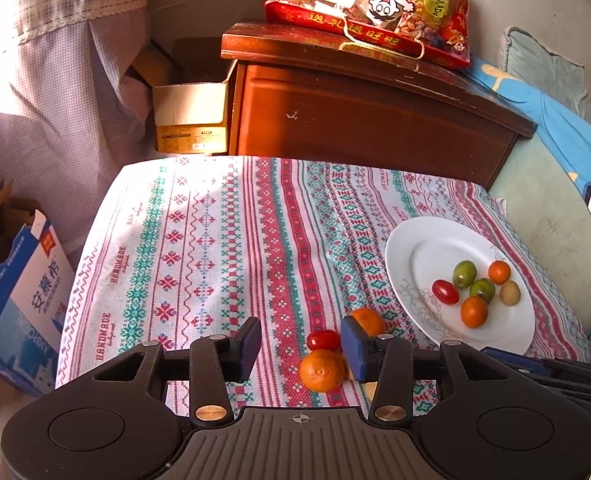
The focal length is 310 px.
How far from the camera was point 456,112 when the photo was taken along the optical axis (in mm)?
359

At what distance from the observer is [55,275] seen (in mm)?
387

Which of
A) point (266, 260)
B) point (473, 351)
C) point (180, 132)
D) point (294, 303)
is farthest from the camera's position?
point (180, 132)

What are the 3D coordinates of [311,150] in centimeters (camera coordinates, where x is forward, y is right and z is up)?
(39.4, 2.1, 11.9)

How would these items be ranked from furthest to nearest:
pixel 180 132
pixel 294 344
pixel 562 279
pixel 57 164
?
pixel 180 132, pixel 57 164, pixel 562 279, pixel 294 344

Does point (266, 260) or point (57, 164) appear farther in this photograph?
point (57, 164)

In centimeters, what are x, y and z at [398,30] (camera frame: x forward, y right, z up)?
(43.4, 18.1, 37.9)

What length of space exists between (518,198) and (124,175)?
1.922ft

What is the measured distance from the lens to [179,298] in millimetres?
231

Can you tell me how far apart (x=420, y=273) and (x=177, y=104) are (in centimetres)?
43.2

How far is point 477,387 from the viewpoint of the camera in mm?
61

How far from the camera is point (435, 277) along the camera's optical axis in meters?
0.296

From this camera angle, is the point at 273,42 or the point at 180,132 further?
the point at 180,132

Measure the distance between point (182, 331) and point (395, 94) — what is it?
353 mm

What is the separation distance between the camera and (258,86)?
1.074 feet

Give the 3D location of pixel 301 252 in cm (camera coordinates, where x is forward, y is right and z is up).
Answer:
(28.8, 0.6, -1.2)

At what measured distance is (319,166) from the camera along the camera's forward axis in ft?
1.240

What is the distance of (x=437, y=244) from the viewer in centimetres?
33.4

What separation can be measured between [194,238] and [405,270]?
20.8 cm

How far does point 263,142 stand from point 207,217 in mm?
137

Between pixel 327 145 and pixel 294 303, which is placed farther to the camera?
pixel 327 145

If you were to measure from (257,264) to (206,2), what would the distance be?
2.127ft

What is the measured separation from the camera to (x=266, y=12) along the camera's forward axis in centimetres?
43.6
